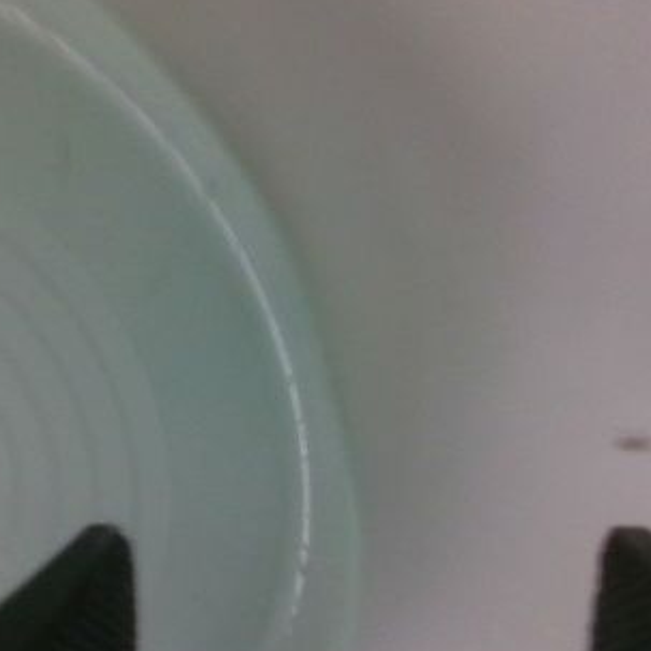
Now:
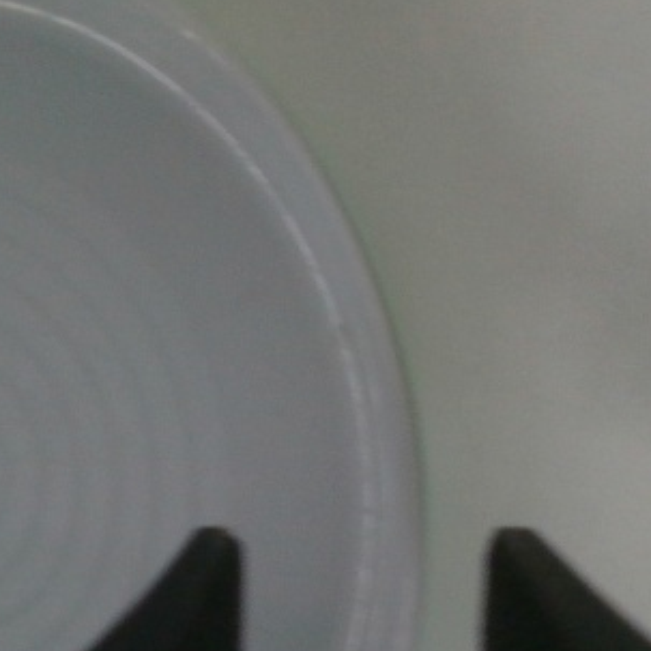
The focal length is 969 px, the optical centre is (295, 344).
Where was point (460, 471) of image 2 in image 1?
[397, 434]
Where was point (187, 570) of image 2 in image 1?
on the gripper
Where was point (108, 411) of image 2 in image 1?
[39, 397]
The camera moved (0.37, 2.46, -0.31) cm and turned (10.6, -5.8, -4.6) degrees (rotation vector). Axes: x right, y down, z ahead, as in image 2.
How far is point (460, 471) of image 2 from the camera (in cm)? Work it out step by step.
In image 1: (397, 434)
Lens distortion: small
With the camera's turn undone = (397, 434) rotated by (-10.6, 5.8, 4.6) degrees = (488, 636)
Disparity in y = 636 - 471 = 165 px
Pixels from centre = 636 - 344 = 292 px
Depth = (focal length * move down - pixels from centre * move ahead) / disparity = (969 * 2.46 - 292 * (-0.31)) / 165 = (2383.74 - (-90.52)) / 165 = 2474.26 / 165 = 15.0 cm
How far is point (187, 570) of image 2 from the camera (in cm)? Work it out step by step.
In image 1: it moves with the camera, so can't triangulate
Depth ~ 10.2 cm
